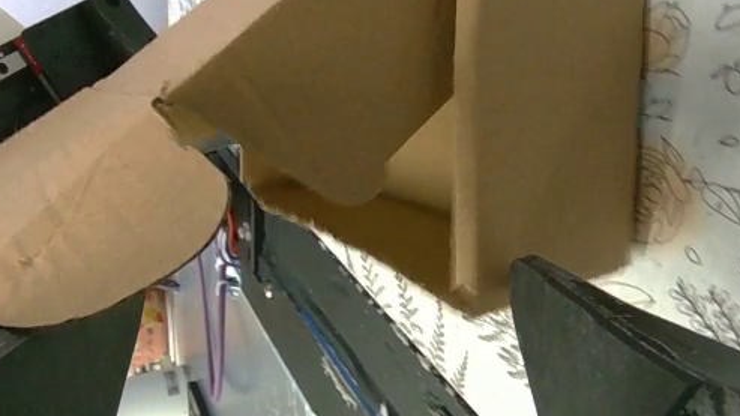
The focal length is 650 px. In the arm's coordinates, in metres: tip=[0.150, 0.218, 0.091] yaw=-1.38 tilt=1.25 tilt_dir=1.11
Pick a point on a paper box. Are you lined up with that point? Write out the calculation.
Paper box: pixel (551, 41)
Spot straight below the gripper: (610, 216)
Gap right in the picture ≈ 0.008 m, ignoring height (the point only appears left of the landing spot because of the viewpoint)
Gap up in the picture ≈ 0.049 m
Picture right, in the arm's axes = (cos(yaw), sin(yaw)) = (cos(-1.38), sin(-1.38)) = (0.190, -0.982)
Picture up, in the arm's axes = (-sin(yaw), cos(yaw)) = (0.982, 0.190)
Move = gap right × picture right + gap up × picture up = 0.008 × (0.190, -0.982) + 0.049 × (0.982, 0.190) = (0.050, 0.001) m
New position = tip + move = (0.150, 0.218) + (0.050, 0.001) = (0.200, 0.219) m
Length of the move = √(0.050² + 0.001²) = 0.050 m
Lined up (within 0.02 m)? 0.050 ≥ 0.02, so no
